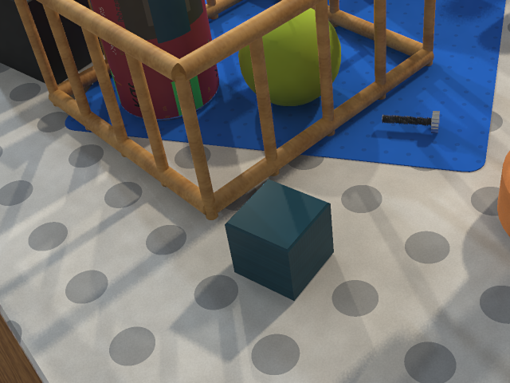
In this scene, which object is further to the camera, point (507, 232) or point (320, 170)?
point (320, 170)

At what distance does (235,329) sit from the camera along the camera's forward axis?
0.383 meters

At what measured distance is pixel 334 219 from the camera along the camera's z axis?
1.416ft

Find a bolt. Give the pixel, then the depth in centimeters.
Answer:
(414, 120), 47.5 centimeters

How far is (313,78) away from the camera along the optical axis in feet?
1.572

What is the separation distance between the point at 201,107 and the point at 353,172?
4.94 inches

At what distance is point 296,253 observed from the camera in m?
0.373

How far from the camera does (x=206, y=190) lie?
0.426m

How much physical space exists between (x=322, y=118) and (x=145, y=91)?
0.402 feet

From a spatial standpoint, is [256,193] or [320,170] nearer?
[256,193]

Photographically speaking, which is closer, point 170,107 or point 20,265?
point 20,265

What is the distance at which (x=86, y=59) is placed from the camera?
58.5cm

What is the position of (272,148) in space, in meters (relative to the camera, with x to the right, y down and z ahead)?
(0.011, -0.026, 0.450)

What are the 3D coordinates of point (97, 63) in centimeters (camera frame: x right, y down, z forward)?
(-9.5, -7.7, 44.6)

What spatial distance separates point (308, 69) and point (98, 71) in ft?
0.433

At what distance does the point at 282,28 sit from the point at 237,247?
159 millimetres

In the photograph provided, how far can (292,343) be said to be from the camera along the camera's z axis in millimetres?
372

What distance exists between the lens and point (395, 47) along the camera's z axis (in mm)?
542
